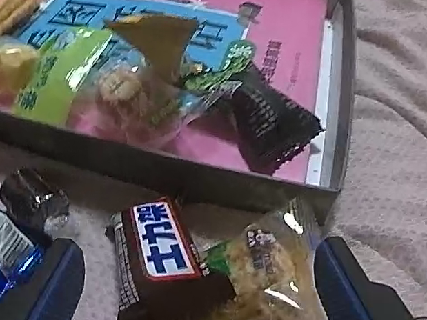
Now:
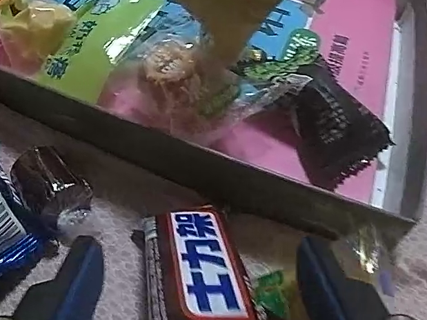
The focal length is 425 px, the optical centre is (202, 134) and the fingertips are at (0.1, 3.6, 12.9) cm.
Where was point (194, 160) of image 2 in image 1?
[150, 163]
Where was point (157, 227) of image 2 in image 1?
[123, 220]
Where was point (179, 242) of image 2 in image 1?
[140, 227]
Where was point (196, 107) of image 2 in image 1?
[145, 119]
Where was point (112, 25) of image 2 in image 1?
[71, 58]
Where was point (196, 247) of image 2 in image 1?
[153, 228]
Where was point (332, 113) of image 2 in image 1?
[261, 110]
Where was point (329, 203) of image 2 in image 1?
[265, 185]
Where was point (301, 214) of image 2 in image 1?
[242, 197]
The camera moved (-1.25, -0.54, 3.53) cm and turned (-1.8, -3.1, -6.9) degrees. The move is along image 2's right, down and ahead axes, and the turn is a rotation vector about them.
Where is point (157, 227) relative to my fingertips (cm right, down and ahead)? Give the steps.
In image 1: (123, 220)
Lens distortion: small
Corrected for the turn = (123, 220) rotated by (1.8, 3.1, 6.9) degrees = (138, 197)
Shift in y = 197 − 227 = -30 px
Pixels from centre = 197 − 134 = 63 px
Depth = (focal length × move down − pixels from centre × move ahead) ÷ shift = (425 × (-0.54) − 63 × 3.53) ÷ (-30) = (-229.5 − 222.39) ÷ (-30) = -451.89 ÷ (-30) = 15.1 cm
Right of the camera = (x − centre x) × depth ÷ focal length = (157 − 202) × 15.1 ÷ 425 = -1.6 cm
Down from the camera = (y − centre y) × depth ÷ focal length = (227 − 134) × 15.1 ÷ 425 = 3.3 cm
From the fingertips = (right, down, depth) − fingertips = (-1.6, 3.3, 15.1) − (0.1, 3.6, 12.9) = (-1.7, -0.3, 2.2) cm
Would the fingertips close on that exact spot? no
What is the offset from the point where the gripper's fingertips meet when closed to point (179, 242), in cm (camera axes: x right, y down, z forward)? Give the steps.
In image 1: (140, 227)
Lens distortion: small
Corrected for the turn = (140, 227) rotated by (1.8, 3.1, 6.9) degrees = (154, 206)
Shift in y = 206 − 242 = -36 px
Pixels from centre = 206 − 134 = 72 px
Depth = (focal length × move down − pixels from centre × move ahead) ÷ shift = (425 × (-0.54) − 72 × 3.53) ÷ (-36) = (-229.5 − 254.16) ÷ (-36) = -483.66 ÷ (-36) = 13.4 cm
Right of the camera = (x − centre x) × depth ÷ focal length = (179 − 202) × 13.4 ÷ 425 = -0.7 cm
Down from the camera = (y − centre y) × depth ÷ focal length = (242 − 134) × 13.4 ÷ 425 = 3.4 cm
From the fingertips = (right, down, depth) − fingertips = (-0.7, 3.4, 13.4) − (0.1, 3.6, 12.9) = (-0.8, -0.2, 0.5) cm
Would the fingertips close on that exact spot? maybe
